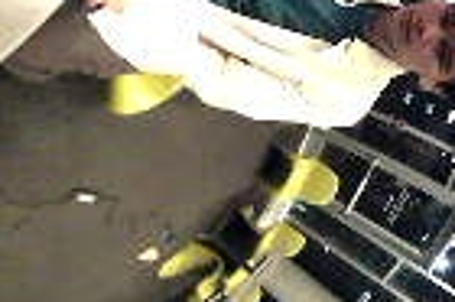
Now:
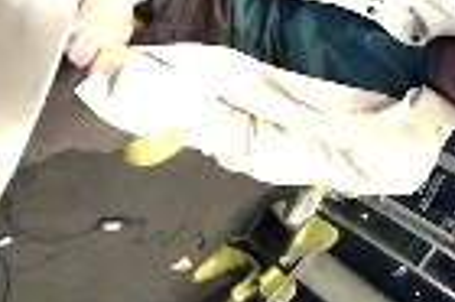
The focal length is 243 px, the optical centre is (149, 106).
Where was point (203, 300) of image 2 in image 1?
[167, 300]
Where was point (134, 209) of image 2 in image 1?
[109, 185]
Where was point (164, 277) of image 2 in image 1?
[130, 267]
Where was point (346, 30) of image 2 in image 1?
out of view
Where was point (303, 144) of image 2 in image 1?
[263, 75]
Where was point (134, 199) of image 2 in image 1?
[110, 175]
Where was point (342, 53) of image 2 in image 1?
[296, 10]
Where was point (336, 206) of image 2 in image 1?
[303, 216]
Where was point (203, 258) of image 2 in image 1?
[170, 252]
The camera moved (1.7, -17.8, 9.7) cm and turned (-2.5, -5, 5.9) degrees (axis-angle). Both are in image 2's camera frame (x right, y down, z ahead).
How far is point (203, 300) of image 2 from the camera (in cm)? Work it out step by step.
Match in image 1: (167, 300)
Lens distortion: too large to triangulate
Depth by eye: about 262.0 cm
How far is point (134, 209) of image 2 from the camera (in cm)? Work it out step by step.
Match in image 1: (109, 185)
Lens distortion: too large to triangulate
Depth by eye: about 136.2 cm
